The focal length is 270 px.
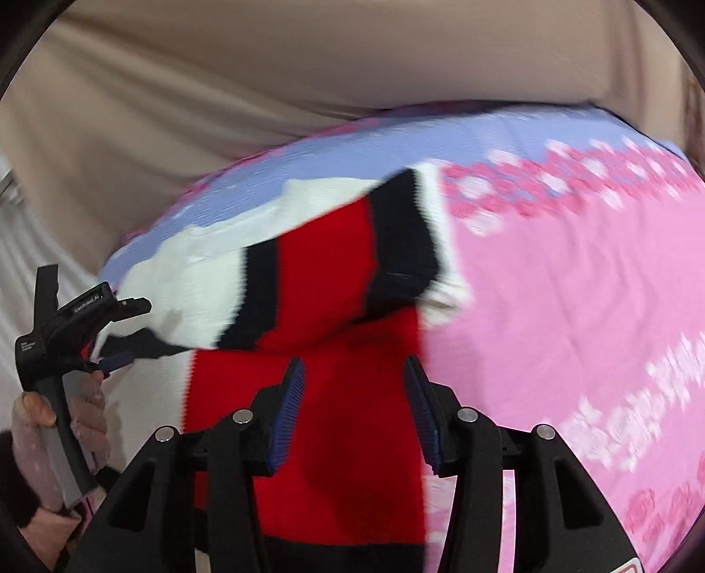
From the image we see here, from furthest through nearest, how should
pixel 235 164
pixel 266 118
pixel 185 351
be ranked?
pixel 235 164 → pixel 266 118 → pixel 185 351

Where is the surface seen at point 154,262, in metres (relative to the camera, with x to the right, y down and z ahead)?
(-0.339, -0.057, 0.370)

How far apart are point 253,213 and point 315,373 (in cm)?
26.5

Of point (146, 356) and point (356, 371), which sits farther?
point (146, 356)

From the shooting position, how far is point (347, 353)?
19.6 centimetres

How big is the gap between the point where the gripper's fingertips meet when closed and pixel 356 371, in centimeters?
6.0

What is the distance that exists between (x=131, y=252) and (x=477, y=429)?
0.713 m

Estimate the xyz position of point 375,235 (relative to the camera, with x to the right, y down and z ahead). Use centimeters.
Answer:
(1.9, -5.5, 23.9)

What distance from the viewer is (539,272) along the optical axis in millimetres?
190

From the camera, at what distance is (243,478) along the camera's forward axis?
5.2 cm

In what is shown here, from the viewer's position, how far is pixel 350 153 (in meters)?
0.371

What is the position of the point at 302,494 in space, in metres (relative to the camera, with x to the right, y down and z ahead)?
(-0.035, 0.136, 0.148)

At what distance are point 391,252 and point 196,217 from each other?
0.393 metres

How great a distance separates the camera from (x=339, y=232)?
257 mm

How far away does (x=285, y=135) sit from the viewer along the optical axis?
45.2cm

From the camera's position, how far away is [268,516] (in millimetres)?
143

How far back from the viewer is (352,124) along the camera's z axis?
1.460ft

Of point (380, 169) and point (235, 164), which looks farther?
point (235, 164)

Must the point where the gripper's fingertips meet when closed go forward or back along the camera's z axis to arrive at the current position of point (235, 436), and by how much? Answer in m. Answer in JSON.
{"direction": "back", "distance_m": 0.064}

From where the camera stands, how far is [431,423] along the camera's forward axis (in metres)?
0.076

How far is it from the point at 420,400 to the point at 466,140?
357 millimetres

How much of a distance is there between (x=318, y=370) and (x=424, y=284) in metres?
0.102

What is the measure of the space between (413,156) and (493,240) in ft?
0.570

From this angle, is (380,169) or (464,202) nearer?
(464,202)

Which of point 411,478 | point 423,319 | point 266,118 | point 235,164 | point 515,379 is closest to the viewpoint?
point 411,478

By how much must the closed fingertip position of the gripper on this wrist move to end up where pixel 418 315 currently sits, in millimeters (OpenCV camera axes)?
(45, -23, 61)

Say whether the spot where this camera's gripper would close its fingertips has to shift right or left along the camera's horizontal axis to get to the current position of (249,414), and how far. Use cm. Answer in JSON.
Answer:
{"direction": "left", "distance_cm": 3.4}
